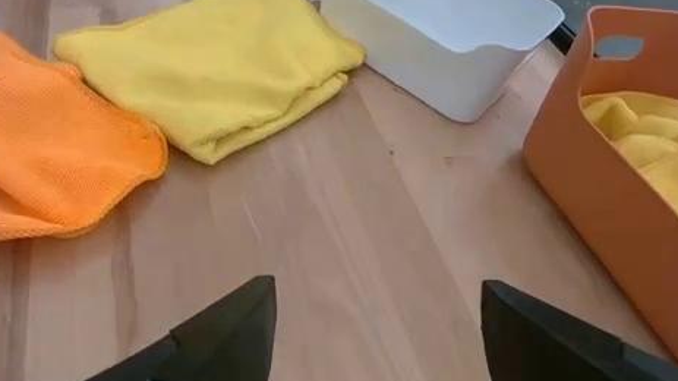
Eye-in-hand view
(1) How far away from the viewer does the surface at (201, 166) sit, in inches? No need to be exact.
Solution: Approximately 12 inches.
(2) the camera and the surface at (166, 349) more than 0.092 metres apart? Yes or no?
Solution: No.
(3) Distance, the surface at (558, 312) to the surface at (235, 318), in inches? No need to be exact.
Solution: Approximately 2 inches.
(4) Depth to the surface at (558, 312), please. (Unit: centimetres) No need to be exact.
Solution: Approximately 9 centimetres.
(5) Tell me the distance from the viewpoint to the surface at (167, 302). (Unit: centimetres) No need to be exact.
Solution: Approximately 24 centimetres.
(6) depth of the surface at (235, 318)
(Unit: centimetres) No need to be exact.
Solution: Approximately 8 centimetres.
